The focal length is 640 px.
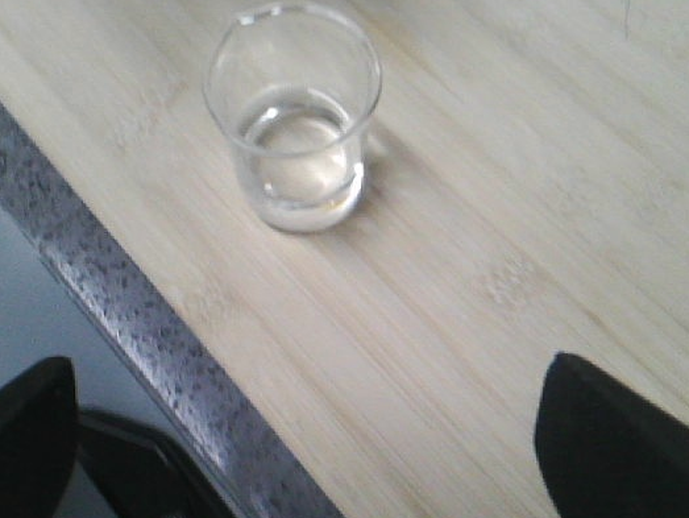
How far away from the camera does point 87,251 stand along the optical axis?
0.229m

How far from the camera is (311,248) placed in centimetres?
22.4

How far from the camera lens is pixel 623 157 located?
234mm

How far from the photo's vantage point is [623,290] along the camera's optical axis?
217 mm

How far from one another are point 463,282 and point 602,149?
2.87 inches

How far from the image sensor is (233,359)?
0.212m

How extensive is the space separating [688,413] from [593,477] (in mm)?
119

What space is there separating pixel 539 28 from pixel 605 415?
194 mm

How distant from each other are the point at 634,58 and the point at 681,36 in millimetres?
22

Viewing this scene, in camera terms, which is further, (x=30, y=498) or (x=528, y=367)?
(x=528, y=367)

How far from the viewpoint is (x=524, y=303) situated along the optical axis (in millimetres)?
216

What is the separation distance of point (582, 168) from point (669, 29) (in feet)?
0.234

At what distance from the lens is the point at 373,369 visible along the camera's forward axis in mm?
209

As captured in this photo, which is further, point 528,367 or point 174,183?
point 174,183

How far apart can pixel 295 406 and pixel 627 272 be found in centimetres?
11.8

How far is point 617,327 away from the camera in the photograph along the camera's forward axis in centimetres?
21.3

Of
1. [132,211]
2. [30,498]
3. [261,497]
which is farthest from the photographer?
[132,211]

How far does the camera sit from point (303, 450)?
0.202 m

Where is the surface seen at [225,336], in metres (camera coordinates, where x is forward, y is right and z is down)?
(0.215, -0.039, 0.026)

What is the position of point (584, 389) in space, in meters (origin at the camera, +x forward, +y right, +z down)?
(0.105, 0.038, 0.020)

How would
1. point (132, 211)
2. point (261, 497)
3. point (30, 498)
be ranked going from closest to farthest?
point (30, 498) → point (261, 497) → point (132, 211)

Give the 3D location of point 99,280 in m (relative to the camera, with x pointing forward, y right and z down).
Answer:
(0.226, -0.087, 0.007)

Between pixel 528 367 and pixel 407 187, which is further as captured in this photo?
pixel 407 187
